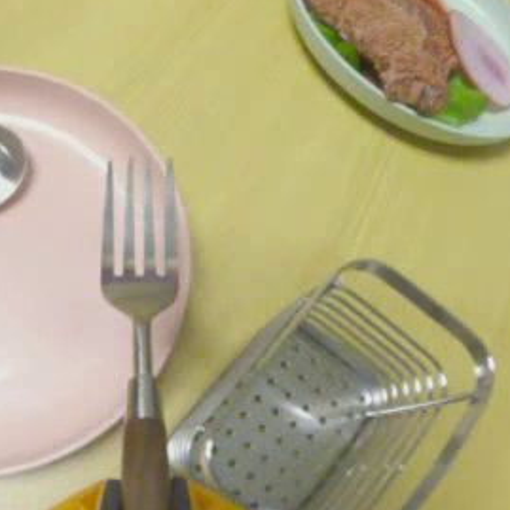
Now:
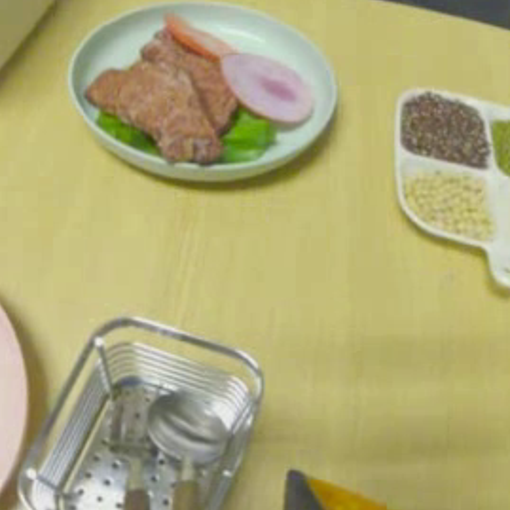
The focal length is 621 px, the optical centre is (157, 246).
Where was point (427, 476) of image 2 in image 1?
[504, 506]
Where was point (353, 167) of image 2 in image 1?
out of view
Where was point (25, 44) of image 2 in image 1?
out of view
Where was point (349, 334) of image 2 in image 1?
[491, 339]
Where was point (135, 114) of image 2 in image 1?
[359, 34]
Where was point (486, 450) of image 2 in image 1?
out of view
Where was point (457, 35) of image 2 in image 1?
out of view
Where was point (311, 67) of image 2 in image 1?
out of view
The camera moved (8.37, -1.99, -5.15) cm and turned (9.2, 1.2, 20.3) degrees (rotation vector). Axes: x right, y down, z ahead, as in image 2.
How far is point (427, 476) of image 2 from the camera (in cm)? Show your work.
In image 1: (504, 506)
Lens distortion: too large to triangulate
Estimated depth: about 30.3 cm
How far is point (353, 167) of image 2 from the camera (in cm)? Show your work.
In image 1: out of view, so can't triangulate
Estimated depth: about 43.3 cm
